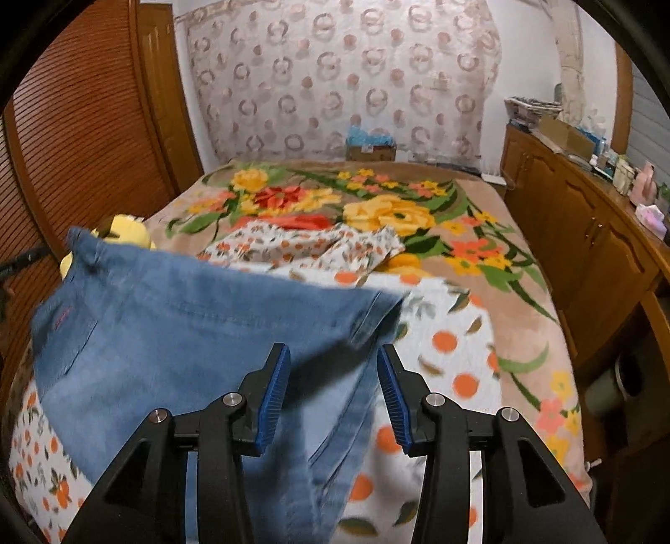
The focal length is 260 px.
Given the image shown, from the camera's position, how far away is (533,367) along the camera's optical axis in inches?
15.89

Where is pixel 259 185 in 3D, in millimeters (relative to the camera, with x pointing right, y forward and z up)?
(-328, 1049, 442)

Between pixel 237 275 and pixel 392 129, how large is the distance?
175.2cm

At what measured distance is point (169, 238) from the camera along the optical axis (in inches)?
30.22

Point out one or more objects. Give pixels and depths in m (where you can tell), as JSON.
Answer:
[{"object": "wooden cabinet", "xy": [586, 234]}, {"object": "flowered blanket", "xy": [377, 201], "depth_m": 0.892}, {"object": "pants", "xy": [189, 327]}]

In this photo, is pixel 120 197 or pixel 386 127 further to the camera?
pixel 386 127

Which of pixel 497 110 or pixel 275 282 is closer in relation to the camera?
pixel 275 282

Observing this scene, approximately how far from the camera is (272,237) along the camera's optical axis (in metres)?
0.622

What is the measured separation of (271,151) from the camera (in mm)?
1777

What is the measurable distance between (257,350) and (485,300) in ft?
1.796

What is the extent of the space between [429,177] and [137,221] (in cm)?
116.7

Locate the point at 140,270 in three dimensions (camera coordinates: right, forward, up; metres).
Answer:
(-0.222, 0.238, 0.019)

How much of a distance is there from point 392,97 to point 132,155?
5.096 feet

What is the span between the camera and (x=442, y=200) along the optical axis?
2.917 feet

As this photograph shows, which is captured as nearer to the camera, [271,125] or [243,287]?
[243,287]

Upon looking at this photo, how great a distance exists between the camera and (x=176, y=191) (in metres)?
1.101

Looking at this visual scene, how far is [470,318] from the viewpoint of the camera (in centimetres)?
21.4

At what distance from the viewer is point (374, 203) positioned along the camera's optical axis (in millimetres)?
883
